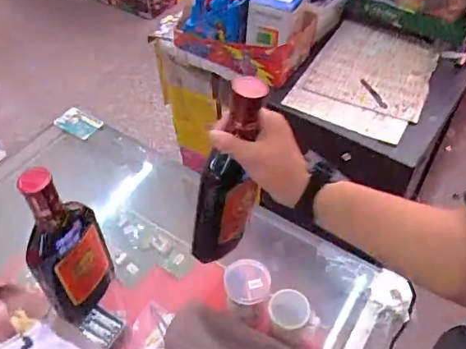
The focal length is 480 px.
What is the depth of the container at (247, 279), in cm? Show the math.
Edges: (223, 282), (271, 282)
True size ≈ 8.6 cm
Apparent size = 271 − 223 = 48 px
Depth = focal length × true size ÷ apparent size = 480 × 8.6 ÷ 48 = 86.0 cm
